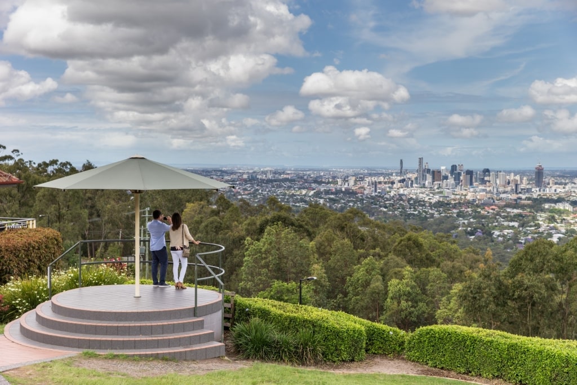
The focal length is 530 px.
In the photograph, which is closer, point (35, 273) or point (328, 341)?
point (328, 341)

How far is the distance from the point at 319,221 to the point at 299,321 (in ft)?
171

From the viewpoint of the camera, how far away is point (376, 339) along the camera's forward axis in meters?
13.2

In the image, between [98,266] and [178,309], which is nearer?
[178,309]

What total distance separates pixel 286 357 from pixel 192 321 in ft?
6.90

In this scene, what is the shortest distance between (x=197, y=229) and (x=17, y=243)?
41.2 m

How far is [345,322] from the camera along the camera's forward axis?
12.1 meters

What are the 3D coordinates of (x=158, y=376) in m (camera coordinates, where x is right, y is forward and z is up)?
(-1.99, 8.01, -2.81)

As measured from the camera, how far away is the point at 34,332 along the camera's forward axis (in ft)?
32.7

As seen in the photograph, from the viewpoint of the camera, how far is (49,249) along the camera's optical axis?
1767 cm

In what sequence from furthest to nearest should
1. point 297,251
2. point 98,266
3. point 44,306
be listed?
point 297,251 > point 98,266 > point 44,306

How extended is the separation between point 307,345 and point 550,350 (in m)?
5.12

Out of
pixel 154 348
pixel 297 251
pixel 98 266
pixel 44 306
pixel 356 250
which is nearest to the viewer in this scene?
pixel 154 348

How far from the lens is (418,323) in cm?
4462

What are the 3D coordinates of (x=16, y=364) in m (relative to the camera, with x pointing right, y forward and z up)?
(-4.13, 7.96, -2.60)

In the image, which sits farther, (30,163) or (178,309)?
(30,163)

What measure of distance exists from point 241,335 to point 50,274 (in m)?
4.76

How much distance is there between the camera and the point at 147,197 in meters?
62.7

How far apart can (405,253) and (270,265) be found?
16624 millimetres

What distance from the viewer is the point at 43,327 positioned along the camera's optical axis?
1033cm

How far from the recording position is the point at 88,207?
58.0 metres

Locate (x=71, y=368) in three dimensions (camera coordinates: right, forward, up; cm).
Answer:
(-329, 798, -267)

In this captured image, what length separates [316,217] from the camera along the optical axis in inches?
2501
